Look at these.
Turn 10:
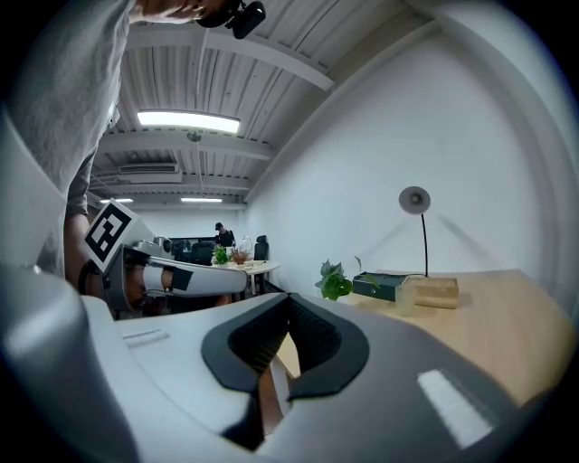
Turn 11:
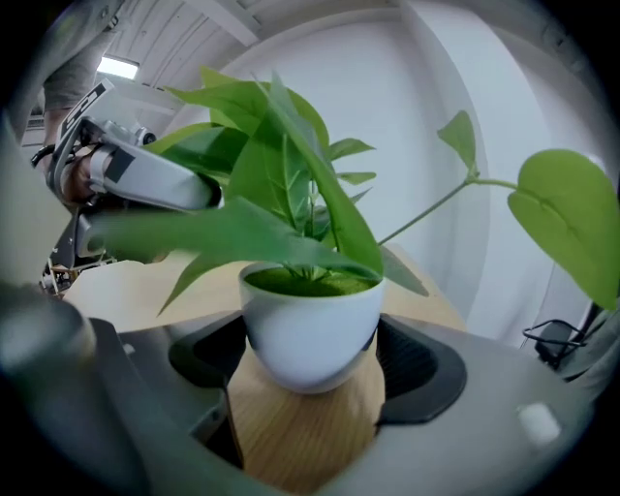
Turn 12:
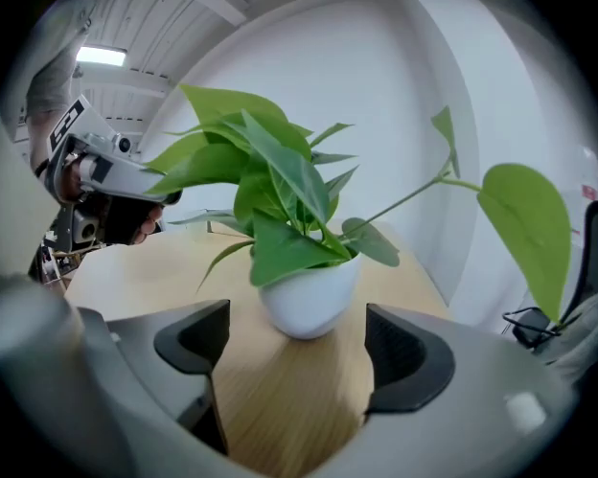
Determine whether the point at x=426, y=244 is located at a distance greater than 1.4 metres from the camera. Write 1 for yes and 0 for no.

0

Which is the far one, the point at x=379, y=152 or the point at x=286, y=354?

point at x=379, y=152

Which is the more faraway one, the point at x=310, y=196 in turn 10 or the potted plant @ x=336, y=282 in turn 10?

point at x=310, y=196 in turn 10

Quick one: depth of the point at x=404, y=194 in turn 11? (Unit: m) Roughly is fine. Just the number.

0.6

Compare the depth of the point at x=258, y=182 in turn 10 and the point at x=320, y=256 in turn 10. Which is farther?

point at x=258, y=182 in turn 10

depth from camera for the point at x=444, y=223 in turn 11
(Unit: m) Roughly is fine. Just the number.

0.6

